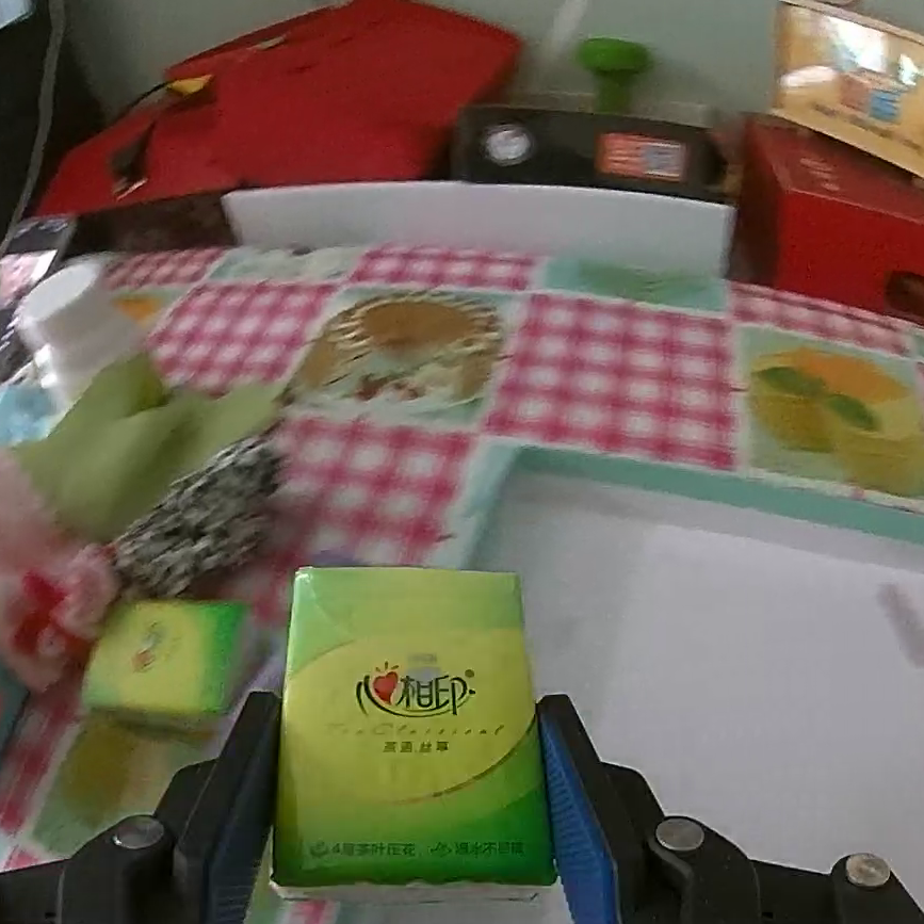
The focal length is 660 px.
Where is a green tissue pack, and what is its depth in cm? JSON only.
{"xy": [411, 729], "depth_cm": 10.5}
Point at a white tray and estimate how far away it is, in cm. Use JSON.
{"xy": [795, 638], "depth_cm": 21.2}
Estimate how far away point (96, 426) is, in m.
0.295
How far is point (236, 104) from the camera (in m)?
0.441
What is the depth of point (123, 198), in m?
0.561
